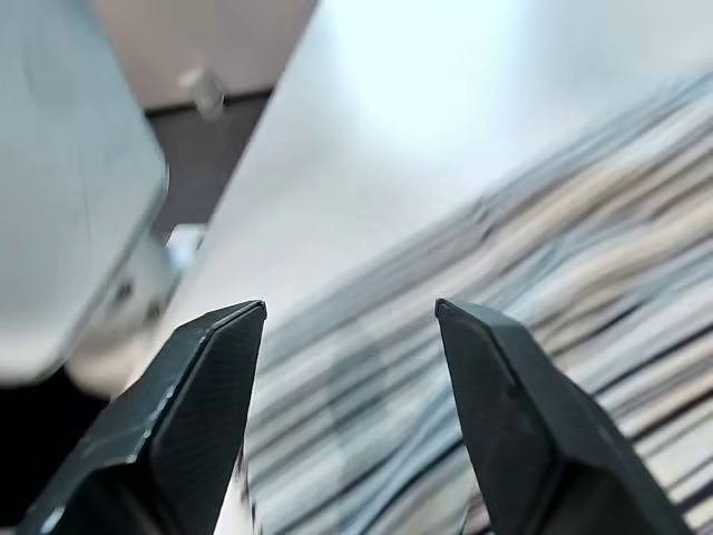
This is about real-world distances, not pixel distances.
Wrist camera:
point-to-point distance the spot at (665, 299)–the spot at (227, 367): 154 mm
shallower of the spot at (477, 283) and the spot at (633, 425): the spot at (633, 425)
Euclidean the spot at (477, 283)–the spot at (536, 234): 37 mm
